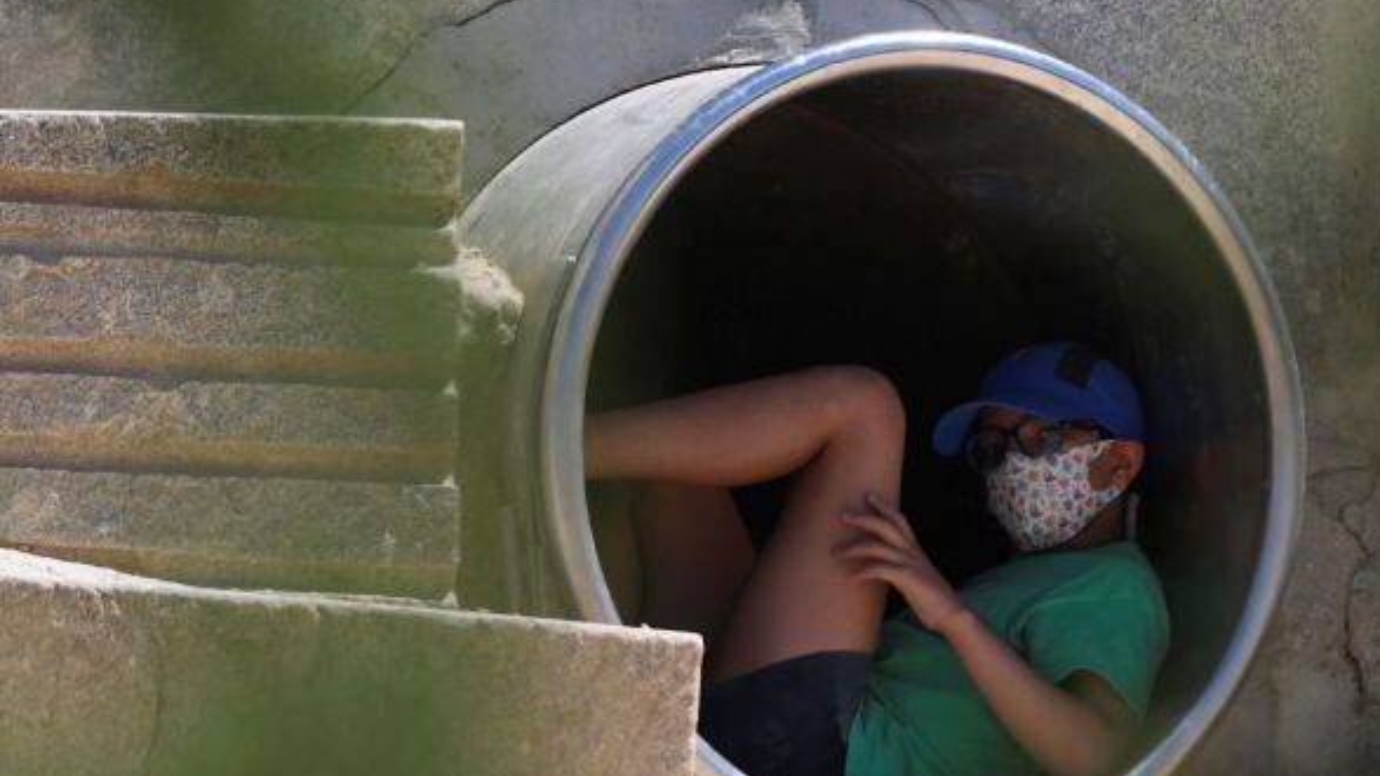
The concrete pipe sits 5.18 m from the camera.
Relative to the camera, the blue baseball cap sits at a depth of 4.82 m.
